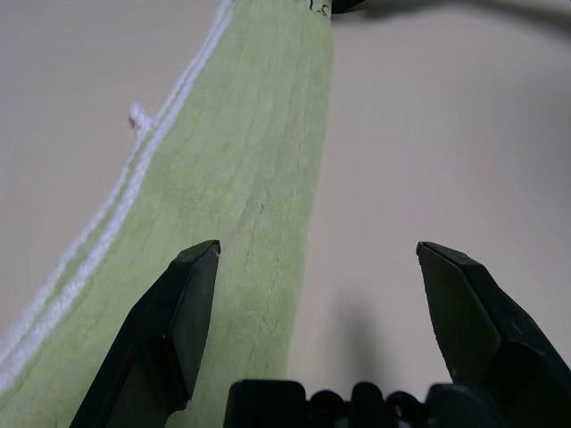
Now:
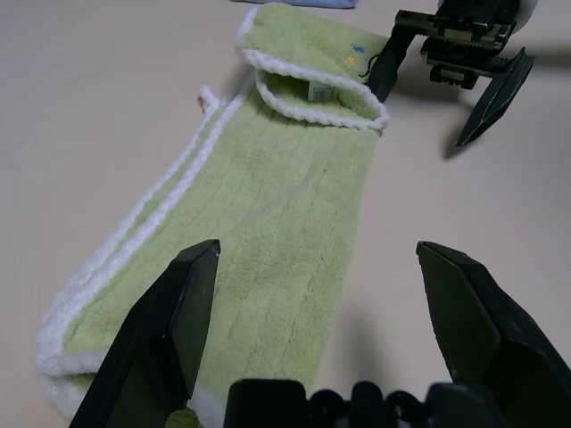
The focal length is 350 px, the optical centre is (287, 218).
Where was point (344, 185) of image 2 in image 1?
[286, 221]
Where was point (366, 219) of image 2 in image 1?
[309, 261]
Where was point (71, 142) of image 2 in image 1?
out of view
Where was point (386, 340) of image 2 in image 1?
hidden
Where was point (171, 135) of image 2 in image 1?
[96, 171]
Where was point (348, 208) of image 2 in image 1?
[289, 250]
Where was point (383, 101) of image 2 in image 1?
moved
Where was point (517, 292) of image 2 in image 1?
hidden
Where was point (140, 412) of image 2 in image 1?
on the gripper
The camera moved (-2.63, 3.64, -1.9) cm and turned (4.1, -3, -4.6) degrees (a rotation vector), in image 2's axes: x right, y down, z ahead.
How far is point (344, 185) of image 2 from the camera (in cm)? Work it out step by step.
Match in image 1: (286, 221)
Lens distortion: small
Corrected for the turn = (286, 221) rotated by (-4.1, 3, 4.6) degrees = (303, 247)
Disparity in y = 247 - 185 = 62 px
Pixels from centre = 247 - 218 = 29 px
Depth = (focal length * move down - pixels from centre * move ahead) / disparity = (350 * 3.64 - 29 * (-1.9)) / 62 = (1274 - (-55.1)) / 62 = 1329.1 / 62 = 21.4 cm
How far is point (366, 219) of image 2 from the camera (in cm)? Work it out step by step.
Match in image 1: (309, 261)
Lens distortion: small
Corrected for the turn = (309, 261) rotated by (-4.1, 3, 4.6) degrees = (323, 289)
Disparity in y = 289 - 219 = 70 px
Pixels from centre = 289 - 218 = 71 px
Depth = (focal length * move down - pixels from centre * move ahead) / disparity = (350 * 3.64 - 71 * (-1.9)) / 70 = (1274 - (-134.9)) / 70 = 1408.9 / 70 = 20.1 cm
